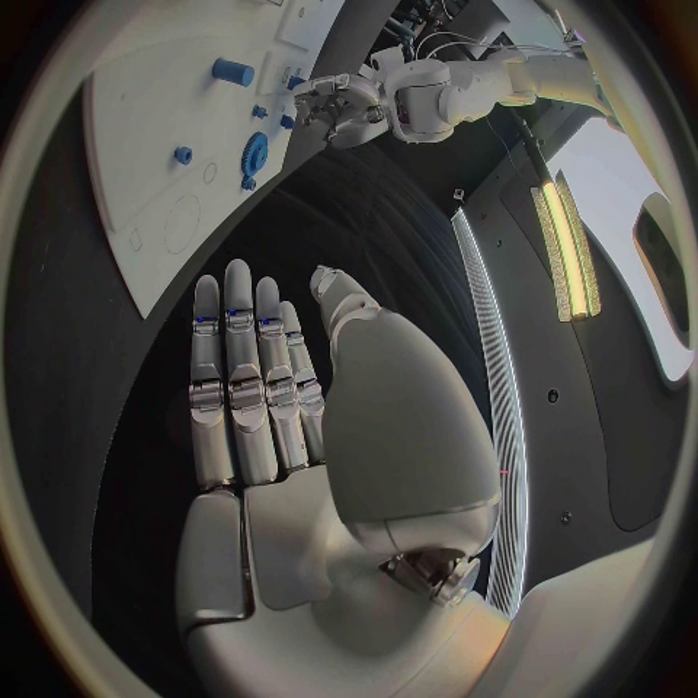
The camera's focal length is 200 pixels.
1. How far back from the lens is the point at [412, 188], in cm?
177.6
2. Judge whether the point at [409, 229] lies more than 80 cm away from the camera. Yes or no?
yes
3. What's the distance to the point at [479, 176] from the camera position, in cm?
176.5
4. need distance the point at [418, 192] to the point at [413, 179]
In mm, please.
346
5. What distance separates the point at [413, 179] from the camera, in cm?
201.4
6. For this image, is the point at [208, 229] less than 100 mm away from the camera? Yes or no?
no
